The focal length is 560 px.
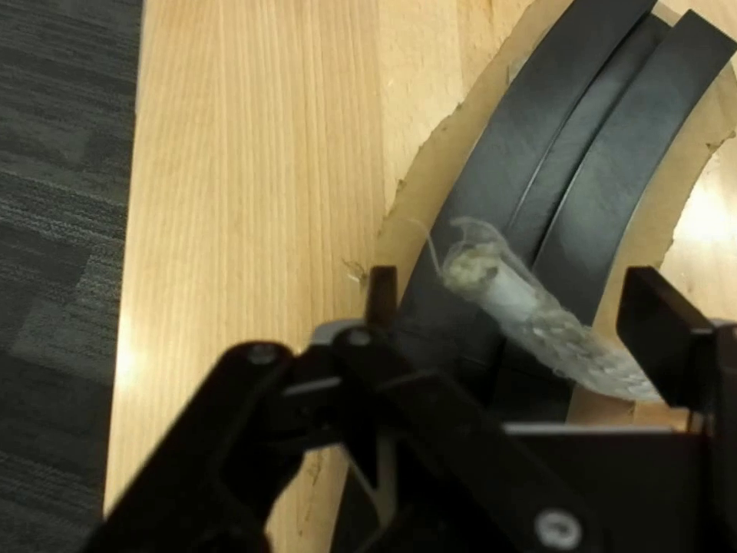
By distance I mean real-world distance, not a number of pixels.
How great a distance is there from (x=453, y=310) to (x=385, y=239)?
0.05 meters

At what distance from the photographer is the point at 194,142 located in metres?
0.31

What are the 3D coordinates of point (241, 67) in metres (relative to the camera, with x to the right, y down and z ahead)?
(-0.070, -0.116, 0.317)

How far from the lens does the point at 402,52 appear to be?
0.31 meters

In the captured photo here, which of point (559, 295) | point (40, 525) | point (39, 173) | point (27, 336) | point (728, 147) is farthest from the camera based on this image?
point (39, 173)

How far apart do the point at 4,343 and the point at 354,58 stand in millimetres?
1309

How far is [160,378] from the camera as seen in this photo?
0.27 m

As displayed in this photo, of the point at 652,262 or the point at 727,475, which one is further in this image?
the point at 652,262

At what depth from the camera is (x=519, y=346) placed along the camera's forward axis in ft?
0.60

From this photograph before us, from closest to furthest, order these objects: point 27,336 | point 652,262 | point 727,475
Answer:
point 727,475 < point 652,262 < point 27,336

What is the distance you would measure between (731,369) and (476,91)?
16.2 centimetres

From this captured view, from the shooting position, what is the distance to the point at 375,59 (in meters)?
0.31

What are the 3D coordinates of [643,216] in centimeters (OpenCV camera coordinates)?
(10.9, -2.4, 21.3)

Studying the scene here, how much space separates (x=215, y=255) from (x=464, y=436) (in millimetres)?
227

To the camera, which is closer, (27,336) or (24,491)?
(24,491)

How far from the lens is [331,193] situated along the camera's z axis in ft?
0.96

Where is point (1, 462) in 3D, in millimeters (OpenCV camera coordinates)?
(-761, 389, 1249)

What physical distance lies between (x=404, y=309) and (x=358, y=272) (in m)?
0.09

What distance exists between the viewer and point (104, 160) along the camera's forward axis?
142.0 centimetres

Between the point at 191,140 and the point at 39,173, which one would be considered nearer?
the point at 191,140

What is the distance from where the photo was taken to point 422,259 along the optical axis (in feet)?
0.63

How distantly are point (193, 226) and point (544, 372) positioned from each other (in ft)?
0.63

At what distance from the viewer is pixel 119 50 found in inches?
59.02
